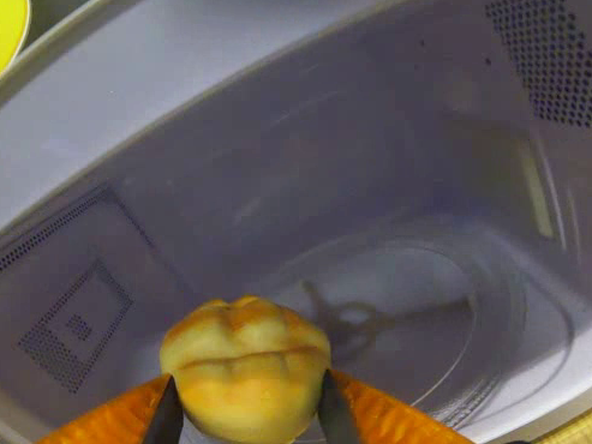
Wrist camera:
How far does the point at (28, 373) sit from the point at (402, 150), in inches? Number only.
13
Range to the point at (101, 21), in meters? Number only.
0.06
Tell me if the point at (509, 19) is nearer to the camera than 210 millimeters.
yes
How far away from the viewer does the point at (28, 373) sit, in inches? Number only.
6
